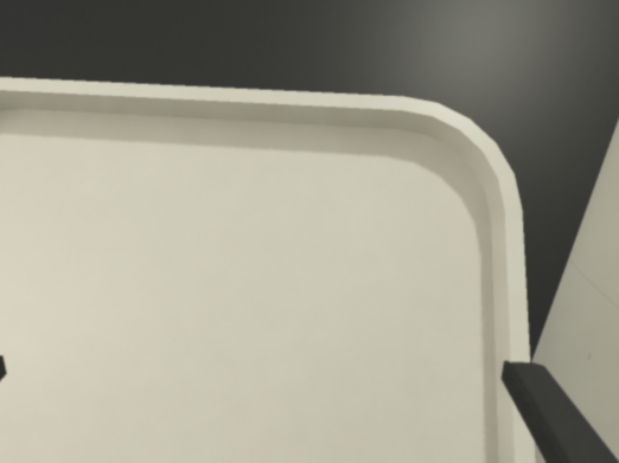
gripper-frame up/down to the point at 179,456 = 8.5 cm down
the tray seen at 228,276 left/right of gripper = Left
the point at 179,456 lateral side relative to the gripper = Left
tool tip to the tray seen at 228,276 along axis = 9.4 cm
